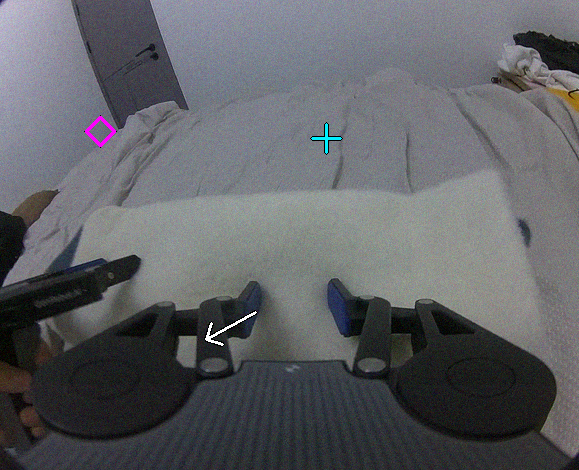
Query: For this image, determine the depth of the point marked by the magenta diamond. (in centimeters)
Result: 159 cm
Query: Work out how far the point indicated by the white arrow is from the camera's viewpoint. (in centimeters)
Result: 7 cm
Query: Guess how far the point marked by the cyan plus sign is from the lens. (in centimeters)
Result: 41 cm
